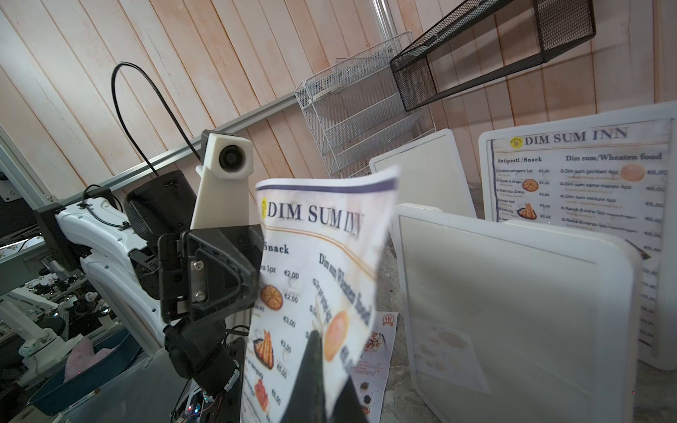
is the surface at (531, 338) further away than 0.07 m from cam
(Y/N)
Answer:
Y.
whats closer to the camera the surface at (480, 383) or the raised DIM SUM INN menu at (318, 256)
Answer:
The raised DIM SUM INN menu at (318, 256), I think.
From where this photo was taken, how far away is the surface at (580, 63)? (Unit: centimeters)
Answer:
Roughly 41.6 cm from the viewpoint.
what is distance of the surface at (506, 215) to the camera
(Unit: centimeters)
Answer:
About 31.1 cm.
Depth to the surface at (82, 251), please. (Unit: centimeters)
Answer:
It's about 39.1 cm away.
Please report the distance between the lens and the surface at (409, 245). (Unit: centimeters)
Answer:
That's 24.0 cm.
